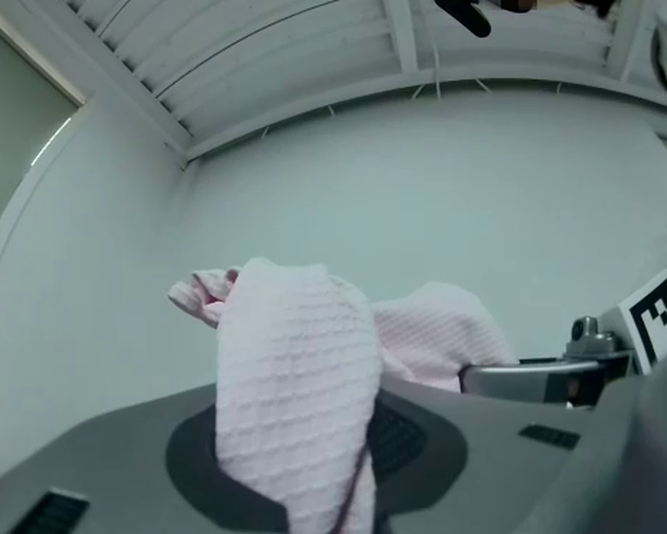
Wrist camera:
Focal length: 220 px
> Can you tell how much farther the camera is from point (364,123) than from point (334,214)? (Unit: meters) Digits only.
0.183
> Can you tell how much farther the camera is from point (153,261) than from point (474,256)? (Unit: meters) Digits only.
0.446
> Can you tell how much farther the camera is from point (251,67) than from point (107,306)? (Unit: meters) Digits only.
0.183
> Let me check the distance from point (474,256) to point (107,306). (Unit: meters) Digits only.
1.867
